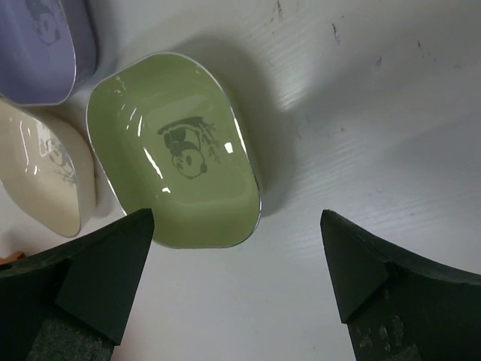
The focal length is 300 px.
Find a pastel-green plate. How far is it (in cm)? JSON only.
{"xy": [169, 143], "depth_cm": 25.0}
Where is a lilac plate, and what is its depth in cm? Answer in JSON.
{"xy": [47, 43], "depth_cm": 26.7}
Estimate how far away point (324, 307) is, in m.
0.249
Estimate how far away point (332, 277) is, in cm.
12.9
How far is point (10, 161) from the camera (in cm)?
36.0
